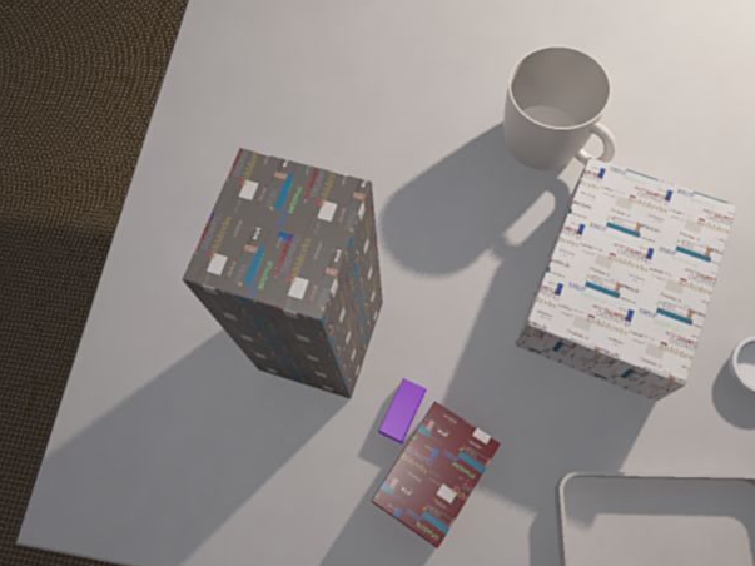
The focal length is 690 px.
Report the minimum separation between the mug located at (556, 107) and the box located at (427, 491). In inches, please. 10 inches
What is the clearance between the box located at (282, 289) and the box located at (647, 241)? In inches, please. 5 inches
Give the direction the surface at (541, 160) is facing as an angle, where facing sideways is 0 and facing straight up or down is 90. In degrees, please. 9 degrees
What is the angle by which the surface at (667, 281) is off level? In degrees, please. 0 degrees
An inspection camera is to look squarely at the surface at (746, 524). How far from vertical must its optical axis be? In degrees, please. 0 degrees
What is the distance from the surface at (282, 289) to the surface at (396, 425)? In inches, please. 9 inches
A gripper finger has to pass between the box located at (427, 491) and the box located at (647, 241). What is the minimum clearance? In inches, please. 3 inches
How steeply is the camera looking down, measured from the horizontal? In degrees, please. 69 degrees
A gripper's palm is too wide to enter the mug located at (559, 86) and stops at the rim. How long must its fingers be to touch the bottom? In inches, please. 3 inches
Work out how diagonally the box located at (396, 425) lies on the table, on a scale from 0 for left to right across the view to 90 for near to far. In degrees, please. 64 degrees
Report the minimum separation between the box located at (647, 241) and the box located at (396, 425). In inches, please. 4 inches
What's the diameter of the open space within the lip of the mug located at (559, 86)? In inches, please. 3 inches
